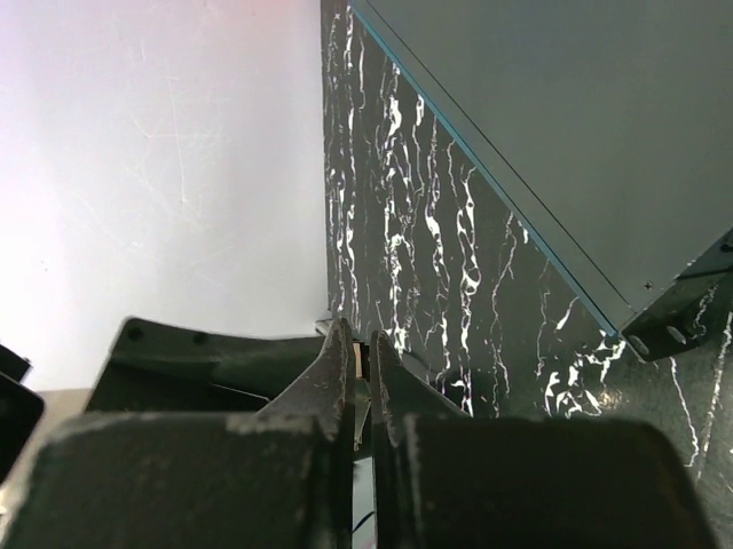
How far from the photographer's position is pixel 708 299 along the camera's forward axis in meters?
0.226

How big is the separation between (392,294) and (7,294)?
0.543m

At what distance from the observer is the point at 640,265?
0.212 m

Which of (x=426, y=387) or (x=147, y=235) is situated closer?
(x=426, y=387)

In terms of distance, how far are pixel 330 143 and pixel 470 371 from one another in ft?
1.389

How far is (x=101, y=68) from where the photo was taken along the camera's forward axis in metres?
0.615

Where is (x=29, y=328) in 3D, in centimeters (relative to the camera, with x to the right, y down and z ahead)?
(-49.7, 7.2, 64.4)

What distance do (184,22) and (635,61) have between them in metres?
0.652

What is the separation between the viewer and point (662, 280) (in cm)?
20.4

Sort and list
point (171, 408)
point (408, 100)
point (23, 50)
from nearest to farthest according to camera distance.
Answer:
point (171, 408), point (408, 100), point (23, 50)

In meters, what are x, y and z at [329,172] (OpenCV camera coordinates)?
(-0.065, -0.168, 0.701)

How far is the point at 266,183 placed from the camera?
0.743 m

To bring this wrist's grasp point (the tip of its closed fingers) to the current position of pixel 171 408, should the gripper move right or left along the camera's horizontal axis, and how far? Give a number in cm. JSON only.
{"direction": "left", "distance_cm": 9.7}

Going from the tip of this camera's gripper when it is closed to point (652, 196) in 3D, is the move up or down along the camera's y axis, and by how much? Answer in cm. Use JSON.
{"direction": "up", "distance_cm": 5.8}

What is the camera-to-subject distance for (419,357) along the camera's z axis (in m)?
0.502

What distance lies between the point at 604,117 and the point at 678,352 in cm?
12.6

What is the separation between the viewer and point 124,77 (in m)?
0.629

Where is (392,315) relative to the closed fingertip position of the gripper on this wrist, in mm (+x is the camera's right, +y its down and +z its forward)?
(28, 25, 405)

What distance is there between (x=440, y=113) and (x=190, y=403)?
10.59 inches

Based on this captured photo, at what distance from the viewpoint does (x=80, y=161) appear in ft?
2.059

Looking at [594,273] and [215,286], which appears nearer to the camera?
[594,273]

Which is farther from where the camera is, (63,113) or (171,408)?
(63,113)

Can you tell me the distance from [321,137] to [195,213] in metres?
0.238

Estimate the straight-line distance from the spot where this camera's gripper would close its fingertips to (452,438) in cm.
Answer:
11.2

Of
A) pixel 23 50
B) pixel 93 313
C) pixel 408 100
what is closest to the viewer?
pixel 408 100

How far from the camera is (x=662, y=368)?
25.2cm

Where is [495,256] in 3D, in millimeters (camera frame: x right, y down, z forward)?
(103, -19, 371)
